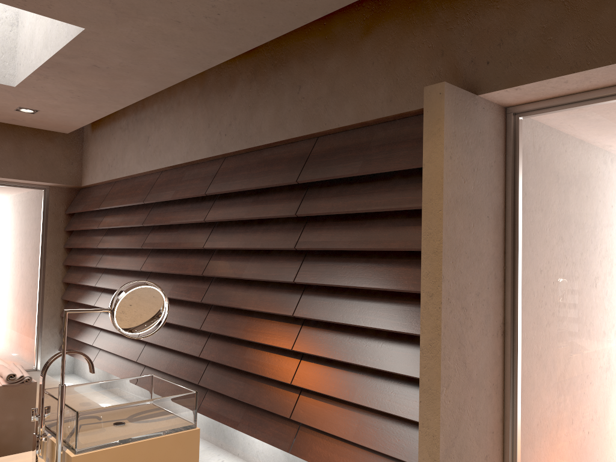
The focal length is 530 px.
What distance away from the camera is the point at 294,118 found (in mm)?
3200

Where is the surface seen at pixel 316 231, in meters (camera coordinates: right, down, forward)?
(0.05, 0.00, 2.97)

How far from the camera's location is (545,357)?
2301 millimetres

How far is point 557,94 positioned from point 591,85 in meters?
0.14

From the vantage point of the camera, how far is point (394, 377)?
2550mm

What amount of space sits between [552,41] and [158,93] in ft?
11.1

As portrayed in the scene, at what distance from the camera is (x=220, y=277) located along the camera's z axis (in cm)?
374

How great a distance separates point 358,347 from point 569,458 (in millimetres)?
1014

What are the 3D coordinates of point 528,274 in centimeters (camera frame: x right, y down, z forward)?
(98, 19, 238)

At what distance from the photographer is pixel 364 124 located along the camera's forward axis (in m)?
2.83

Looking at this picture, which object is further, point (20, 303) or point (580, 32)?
point (20, 303)

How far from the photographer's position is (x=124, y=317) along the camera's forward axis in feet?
5.45

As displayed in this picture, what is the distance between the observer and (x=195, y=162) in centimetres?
412

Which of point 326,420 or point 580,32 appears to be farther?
point 326,420

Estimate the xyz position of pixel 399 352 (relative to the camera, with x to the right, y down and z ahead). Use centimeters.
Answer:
(43, 57, 249)

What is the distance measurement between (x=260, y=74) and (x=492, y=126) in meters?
1.67

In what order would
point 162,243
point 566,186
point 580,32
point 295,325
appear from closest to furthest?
point 580,32 → point 566,186 → point 295,325 → point 162,243

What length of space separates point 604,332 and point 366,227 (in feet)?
3.74

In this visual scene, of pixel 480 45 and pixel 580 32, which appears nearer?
pixel 580 32

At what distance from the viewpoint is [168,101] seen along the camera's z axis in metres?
4.42

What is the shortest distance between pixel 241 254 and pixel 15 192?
135 inches

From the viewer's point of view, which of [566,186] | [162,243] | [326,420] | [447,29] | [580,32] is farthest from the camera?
[162,243]

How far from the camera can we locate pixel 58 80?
3800 mm
